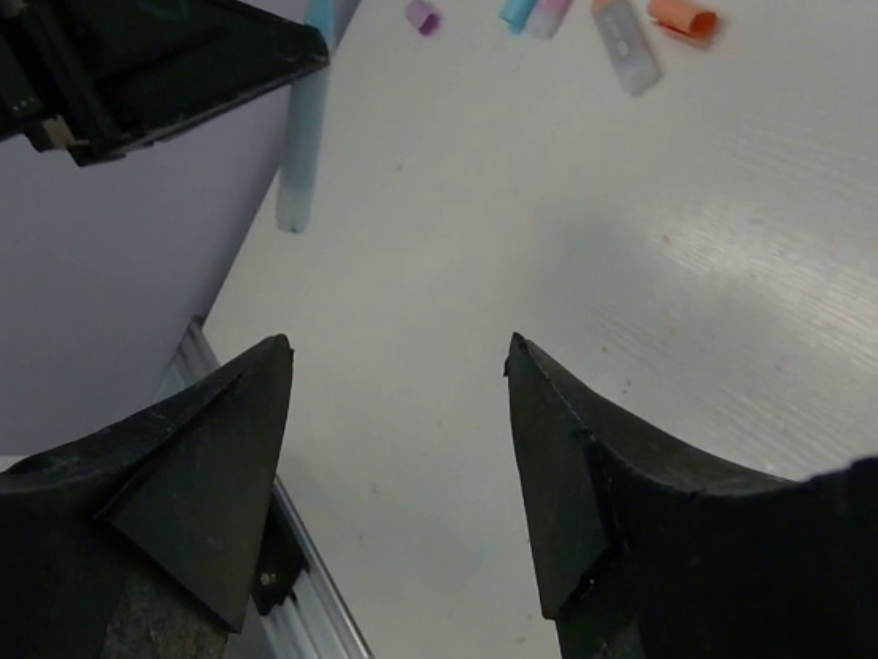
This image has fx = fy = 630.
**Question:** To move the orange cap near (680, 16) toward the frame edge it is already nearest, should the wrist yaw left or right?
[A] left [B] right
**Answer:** A

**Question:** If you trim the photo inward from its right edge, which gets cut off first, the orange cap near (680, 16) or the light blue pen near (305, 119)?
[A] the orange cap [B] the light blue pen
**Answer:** A

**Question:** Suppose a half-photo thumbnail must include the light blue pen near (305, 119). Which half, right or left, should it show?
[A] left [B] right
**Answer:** A

